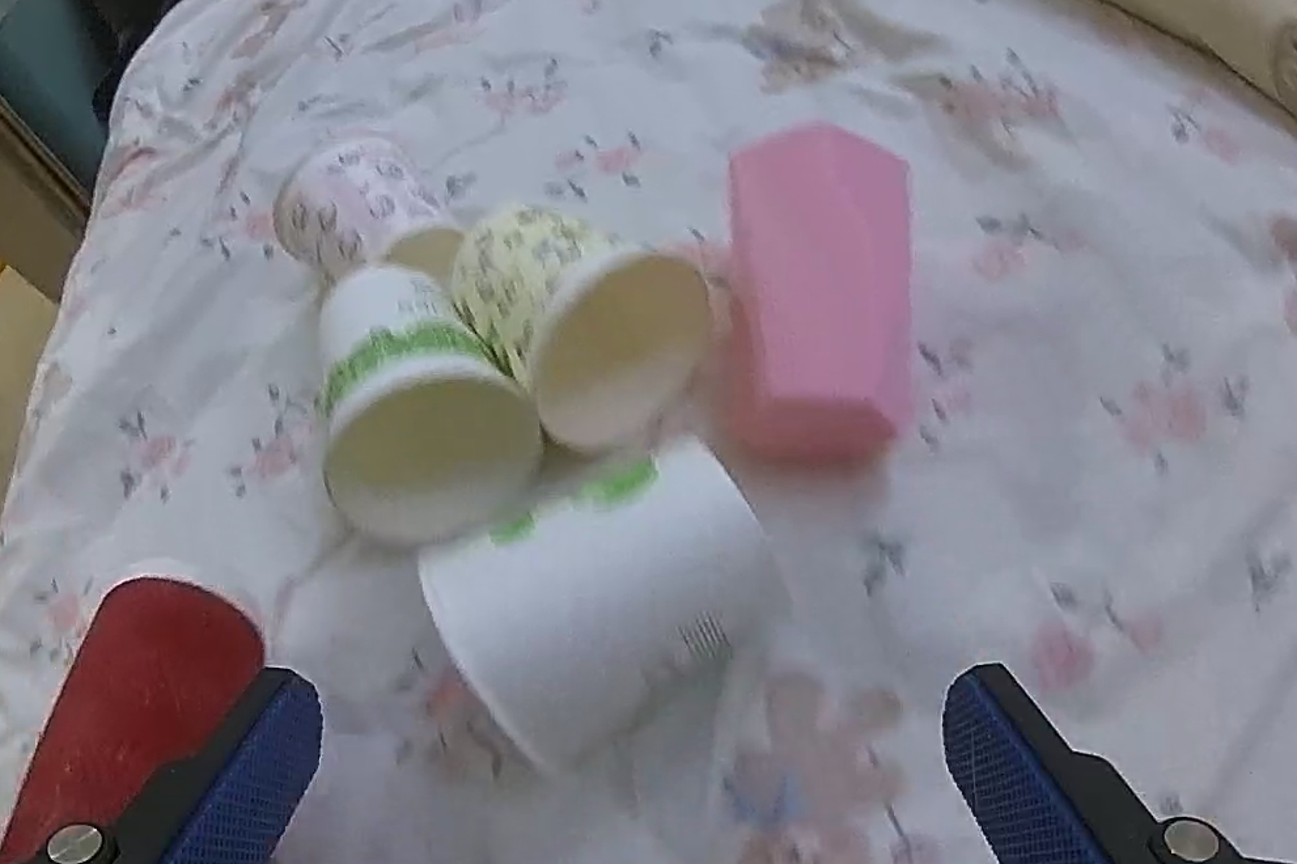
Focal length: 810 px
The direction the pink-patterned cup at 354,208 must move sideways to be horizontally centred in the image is right.
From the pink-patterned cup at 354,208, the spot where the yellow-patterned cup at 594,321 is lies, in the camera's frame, 10 cm to the right, 5 cm down and 5 cm back.
